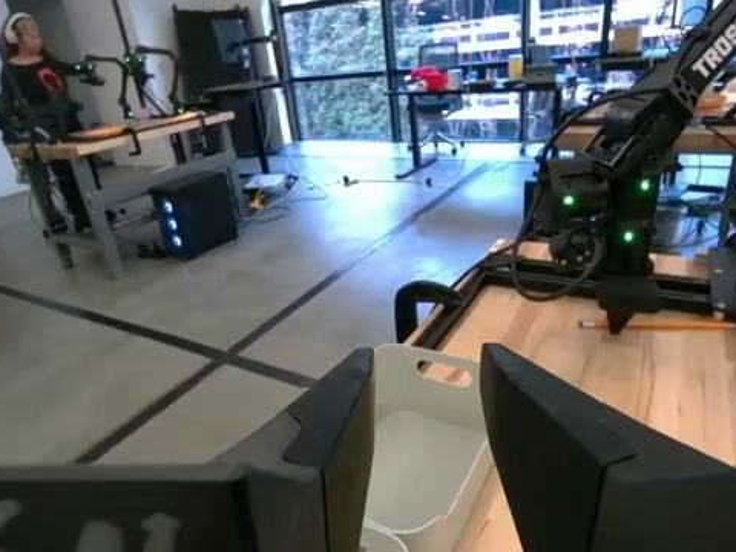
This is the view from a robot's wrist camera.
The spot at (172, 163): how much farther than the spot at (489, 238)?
66 cm.

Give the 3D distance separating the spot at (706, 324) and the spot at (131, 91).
380 cm.

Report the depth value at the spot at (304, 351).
219 cm.

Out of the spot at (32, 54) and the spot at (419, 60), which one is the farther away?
The spot at (419, 60).

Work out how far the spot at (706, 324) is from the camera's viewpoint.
61 cm.

